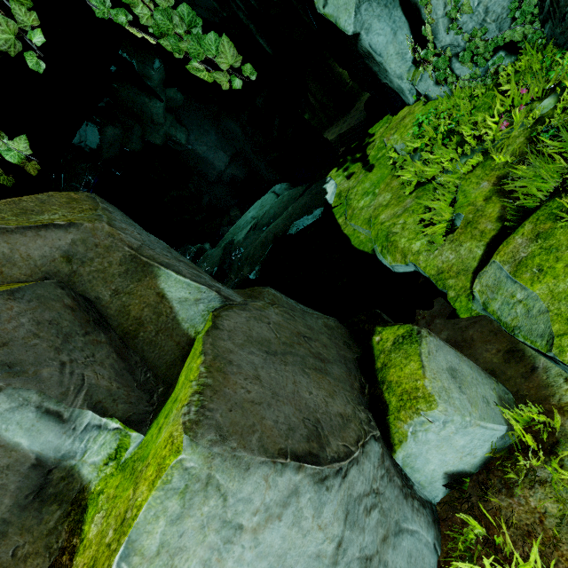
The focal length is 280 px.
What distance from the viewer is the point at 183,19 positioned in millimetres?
2117

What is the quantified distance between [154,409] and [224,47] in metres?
2.62

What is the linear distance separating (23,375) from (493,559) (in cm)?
331

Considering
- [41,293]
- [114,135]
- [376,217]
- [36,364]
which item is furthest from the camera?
[114,135]

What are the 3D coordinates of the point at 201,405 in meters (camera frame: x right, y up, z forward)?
(-0.41, -0.61, 1.43)

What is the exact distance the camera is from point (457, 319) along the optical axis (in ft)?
12.1

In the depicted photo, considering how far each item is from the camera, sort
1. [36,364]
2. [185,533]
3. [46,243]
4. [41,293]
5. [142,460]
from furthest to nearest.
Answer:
[46,243] → [41,293] → [36,364] → [142,460] → [185,533]

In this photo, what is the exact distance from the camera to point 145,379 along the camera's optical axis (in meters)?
2.05

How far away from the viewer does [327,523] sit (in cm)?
149

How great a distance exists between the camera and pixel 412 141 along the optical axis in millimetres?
5422

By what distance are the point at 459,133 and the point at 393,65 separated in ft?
7.79

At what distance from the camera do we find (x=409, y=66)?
5699 mm

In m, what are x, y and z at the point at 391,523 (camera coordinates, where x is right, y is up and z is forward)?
(0.73, -1.63, 1.93)

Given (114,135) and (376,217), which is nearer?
(376,217)

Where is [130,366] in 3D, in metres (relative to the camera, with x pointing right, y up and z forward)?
(-1.10, -0.59, 2.02)

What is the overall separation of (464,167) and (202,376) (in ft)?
16.0

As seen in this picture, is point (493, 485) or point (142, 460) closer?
point (142, 460)

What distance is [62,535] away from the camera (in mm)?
1377

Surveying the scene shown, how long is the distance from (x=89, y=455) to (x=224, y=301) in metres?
1.43

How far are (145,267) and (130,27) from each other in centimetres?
176

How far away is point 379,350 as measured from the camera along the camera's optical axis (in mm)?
2678

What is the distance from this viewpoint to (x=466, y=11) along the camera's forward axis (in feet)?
13.2
